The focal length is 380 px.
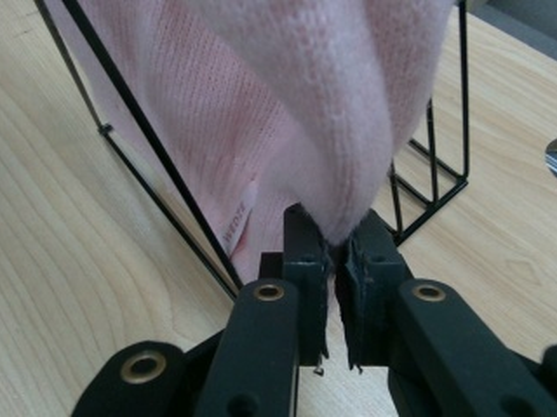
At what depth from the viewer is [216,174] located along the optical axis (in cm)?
16.3

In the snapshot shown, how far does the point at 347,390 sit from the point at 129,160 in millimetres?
192

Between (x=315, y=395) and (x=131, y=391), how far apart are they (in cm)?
15.0

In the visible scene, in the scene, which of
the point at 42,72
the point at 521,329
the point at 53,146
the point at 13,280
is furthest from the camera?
the point at 42,72

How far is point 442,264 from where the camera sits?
8.36 inches

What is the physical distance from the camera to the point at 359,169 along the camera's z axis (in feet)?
0.265

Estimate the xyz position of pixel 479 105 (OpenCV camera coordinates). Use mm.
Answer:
(149, -77, 273)

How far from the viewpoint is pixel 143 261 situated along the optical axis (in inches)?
8.60

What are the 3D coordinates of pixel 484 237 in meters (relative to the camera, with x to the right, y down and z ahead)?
(0.124, 0.017, 0.220)

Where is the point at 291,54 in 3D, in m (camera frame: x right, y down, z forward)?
(0.002, -0.027, 0.067)

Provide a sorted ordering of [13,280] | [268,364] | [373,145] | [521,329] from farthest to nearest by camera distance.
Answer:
1. [13,280]
2. [521,329]
3. [373,145]
4. [268,364]

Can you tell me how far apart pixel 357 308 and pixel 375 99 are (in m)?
0.043

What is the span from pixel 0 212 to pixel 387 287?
25.0 centimetres

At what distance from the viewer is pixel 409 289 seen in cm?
7.0

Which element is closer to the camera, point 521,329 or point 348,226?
point 348,226

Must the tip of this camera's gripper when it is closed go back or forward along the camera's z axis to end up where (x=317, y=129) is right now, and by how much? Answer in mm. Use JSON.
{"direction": "back", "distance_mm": 35}

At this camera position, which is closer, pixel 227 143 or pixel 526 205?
pixel 227 143

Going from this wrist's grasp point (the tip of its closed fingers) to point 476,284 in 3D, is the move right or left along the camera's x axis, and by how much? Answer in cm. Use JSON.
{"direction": "right", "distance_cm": 9.7}

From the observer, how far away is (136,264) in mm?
217

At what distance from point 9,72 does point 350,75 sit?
32.6 centimetres

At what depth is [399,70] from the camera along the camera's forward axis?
77 millimetres

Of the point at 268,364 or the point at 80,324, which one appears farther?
the point at 80,324

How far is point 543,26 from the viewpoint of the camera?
1217mm

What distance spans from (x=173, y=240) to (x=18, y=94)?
0.581 ft

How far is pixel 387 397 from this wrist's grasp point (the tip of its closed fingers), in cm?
11.6

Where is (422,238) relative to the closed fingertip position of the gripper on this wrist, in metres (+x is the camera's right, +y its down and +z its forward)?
(0.072, 0.012, 0.109)

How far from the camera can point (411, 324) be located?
6.2 cm
